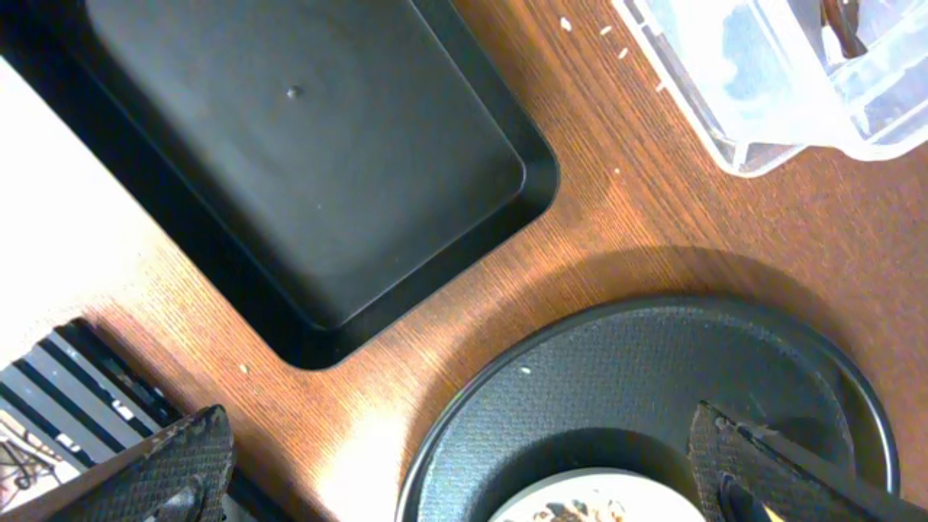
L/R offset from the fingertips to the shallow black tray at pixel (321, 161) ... left 87 mm
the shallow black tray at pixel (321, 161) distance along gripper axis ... 209 mm
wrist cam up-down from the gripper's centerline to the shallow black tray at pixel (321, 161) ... up 2 mm
